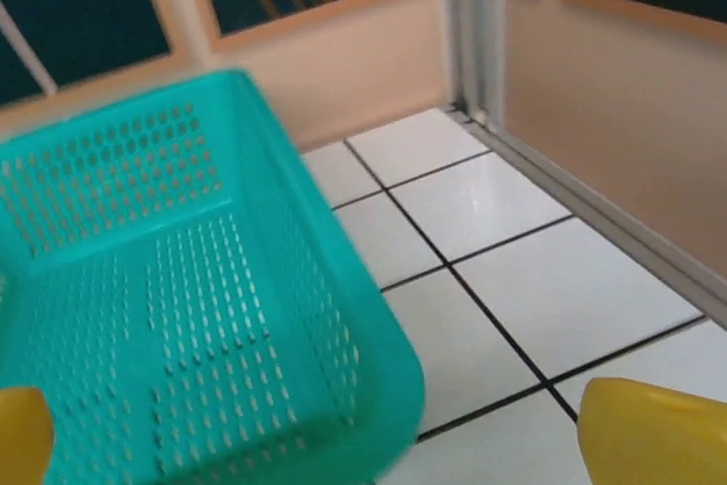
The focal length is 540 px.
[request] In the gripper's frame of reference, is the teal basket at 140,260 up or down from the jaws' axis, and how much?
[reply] Down 147mm
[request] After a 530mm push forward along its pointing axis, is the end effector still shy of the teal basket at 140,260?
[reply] Nope
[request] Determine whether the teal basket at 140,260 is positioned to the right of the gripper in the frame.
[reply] Nope
